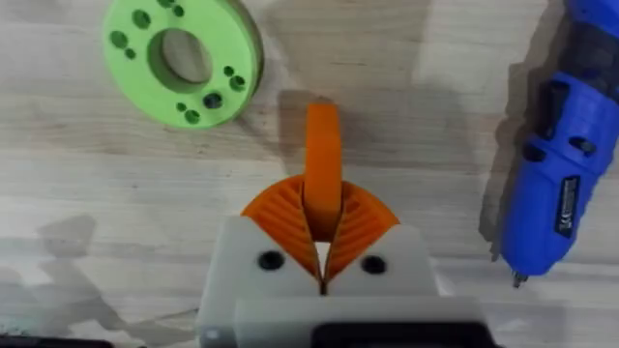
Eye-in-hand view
Between pixel (1, 217) and pixel (38, 72), the greater distance from the camera belongs to pixel (1, 217).
From the viewpoint of this photo, pixel (406, 18) is 20.9 cm away.
The depth of pixel (209, 92) is 21.6 cm.
The camera is separated from pixel (490, 159) by 25.9 cm.
Pixel (261, 171) appears at a camera distance of 26.9 cm.
From the viewpoint of this photo, pixel (92, 229) is 30.6 cm away.
